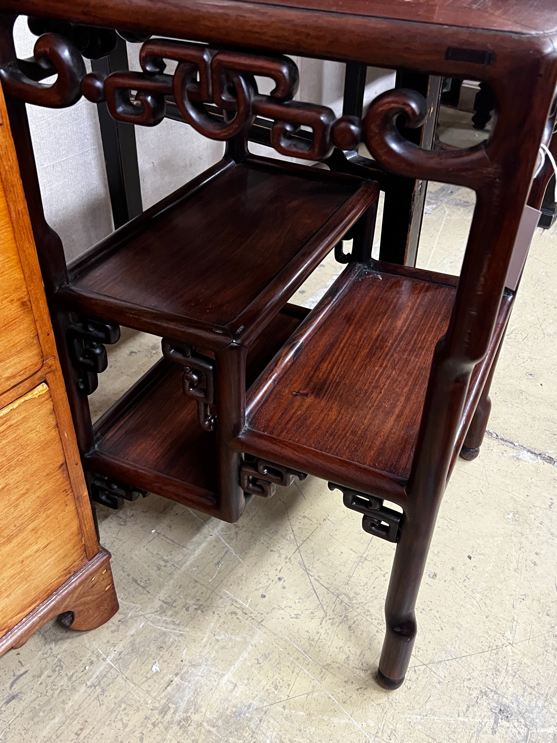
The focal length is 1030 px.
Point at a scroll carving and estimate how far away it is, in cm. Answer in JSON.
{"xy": [226, 94], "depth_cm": 91.7}
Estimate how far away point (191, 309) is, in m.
1.104
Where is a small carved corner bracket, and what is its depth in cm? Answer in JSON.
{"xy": [414, 155], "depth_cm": 86.7}
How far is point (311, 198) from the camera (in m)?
1.322
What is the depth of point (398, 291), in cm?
136.2
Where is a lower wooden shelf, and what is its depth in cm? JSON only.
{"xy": [356, 380], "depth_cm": 120.3}
